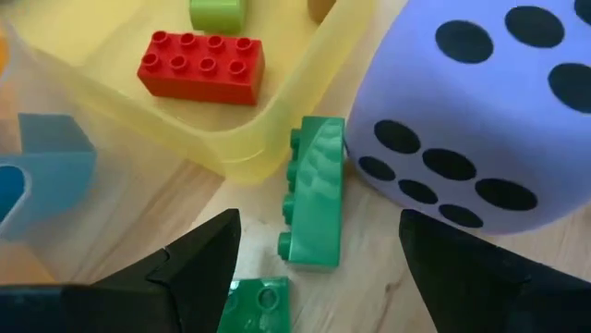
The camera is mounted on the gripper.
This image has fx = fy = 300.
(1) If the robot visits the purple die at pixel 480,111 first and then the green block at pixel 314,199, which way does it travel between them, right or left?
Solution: left
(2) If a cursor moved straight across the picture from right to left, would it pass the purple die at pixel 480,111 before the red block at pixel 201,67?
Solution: yes
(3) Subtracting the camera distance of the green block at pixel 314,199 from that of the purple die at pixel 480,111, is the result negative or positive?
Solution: negative
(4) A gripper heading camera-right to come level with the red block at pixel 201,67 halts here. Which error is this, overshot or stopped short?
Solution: overshot
